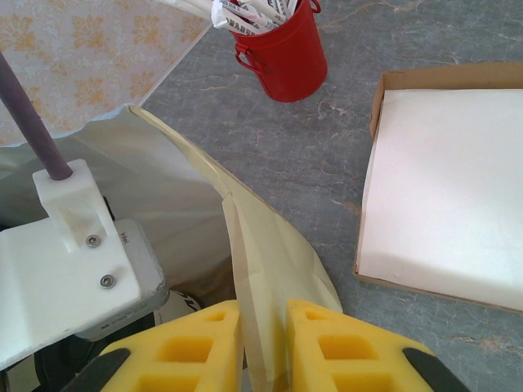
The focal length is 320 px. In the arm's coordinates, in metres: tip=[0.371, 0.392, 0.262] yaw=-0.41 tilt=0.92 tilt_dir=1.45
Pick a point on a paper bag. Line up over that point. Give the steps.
Paper bag: at (133, 159)
Where the gripper would land: (266, 313)
Offset right in the image: about -0.079 m
Offset up in the image: about 0.076 m
Image right, in the arm's axes = (cos(yaw), sin(yaw)) = (cos(-0.41), sin(-0.41)) = (0.917, -0.399)
Image up, in the arm's axes = (-sin(yaw), cos(yaw)) = (0.399, 0.917)
Move = offset right * image right + offset up * image up = -0.079 * (0.917, -0.399) + 0.076 * (0.399, 0.917) = (-0.042, 0.101) m
Target = tip + move = (0.371, 0.392) + (-0.042, 0.101) = (0.329, 0.493) m
Length of the move = sqrt((-0.042)^2 + 0.101^2) = 0.109 m
Lined up before moving (within 0.02 m)? 0.109 >= 0.02, so no
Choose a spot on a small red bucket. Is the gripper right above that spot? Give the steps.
Small red bucket: at (286, 56)
Where the gripper would land: (266, 313)
Offset right in the image: about -0.034 m (measured in the arm's xy plane; from this camera angle, the point appears right of the landing spot)
Offset up in the image: about 0.275 m
Image right, in the arm's axes = (cos(yaw), sin(yaw)) = (cos(-0.41), sin(-0.41)) = (0.917, -0.399)
Image up, in the arm's axes = (-sin(yaw), cos(yaw)) = (0.399, 0.917)
Move = offset right * image right + offset up * image up = -0.034 * (0.917, -0.399) + 0.275 * (0.399, 0.917) = (0.079, 0.266) m
Target = tip + move = (0.371, 0.392) + (0.079, 0.266) = (0.450, 0.658) m
Length of the move = sqrt(0.079^2 + 0.266^2) = 0.277 m
Lined up (within 0.02 m)? 0.277 >= 0.02, so no
